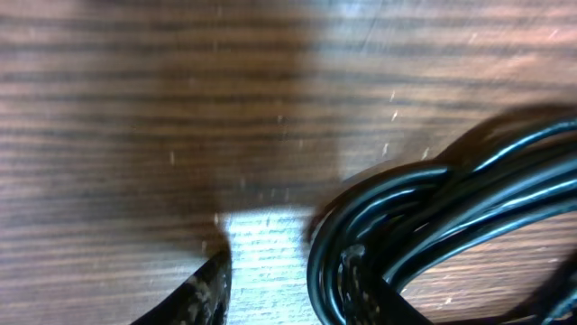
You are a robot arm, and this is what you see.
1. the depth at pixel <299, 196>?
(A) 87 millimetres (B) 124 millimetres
A
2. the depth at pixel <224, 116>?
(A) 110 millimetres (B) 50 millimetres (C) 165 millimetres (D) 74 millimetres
D
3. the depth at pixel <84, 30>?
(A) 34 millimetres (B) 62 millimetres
B
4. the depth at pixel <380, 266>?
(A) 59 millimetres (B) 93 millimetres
B
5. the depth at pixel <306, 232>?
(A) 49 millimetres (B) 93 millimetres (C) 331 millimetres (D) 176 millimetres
B
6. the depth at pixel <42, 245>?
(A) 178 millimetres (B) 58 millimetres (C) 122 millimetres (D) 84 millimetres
D
